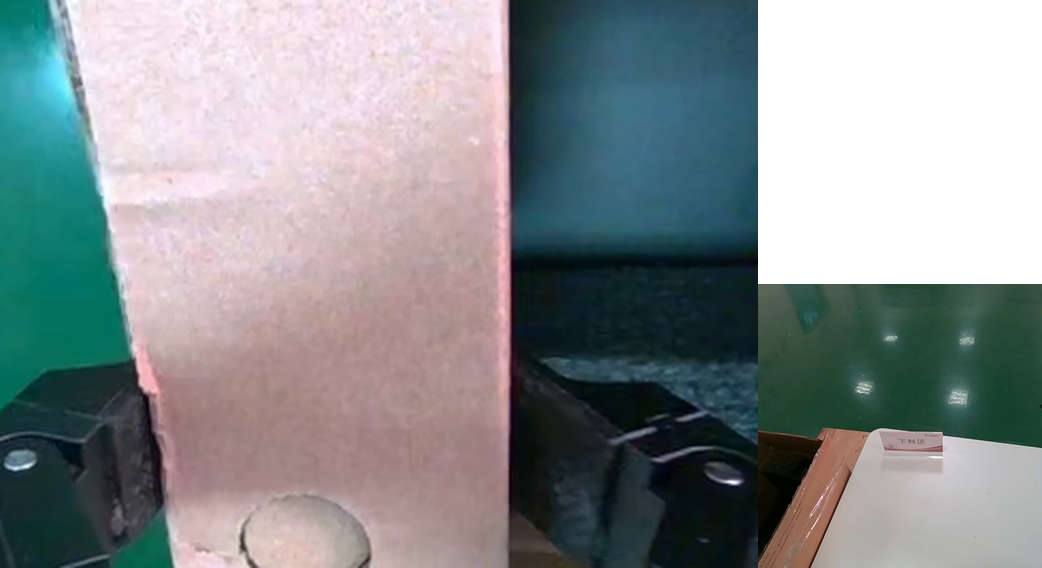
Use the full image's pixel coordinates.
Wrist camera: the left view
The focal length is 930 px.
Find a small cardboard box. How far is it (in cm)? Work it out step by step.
Location: (310, 258)
Edge pixels: (131, 345), (509, 284)
Span in the image = sqrt((509 - 131)^2 + (345 - 284)^2) = 383 px
Actual span: about 5.4 cm
Distance = focal length * actual span / span in the image = 930 * 5.4 / 383 = 13.1 cm
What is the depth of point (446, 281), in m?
0.124
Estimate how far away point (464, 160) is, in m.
0.118
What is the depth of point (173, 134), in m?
0.124
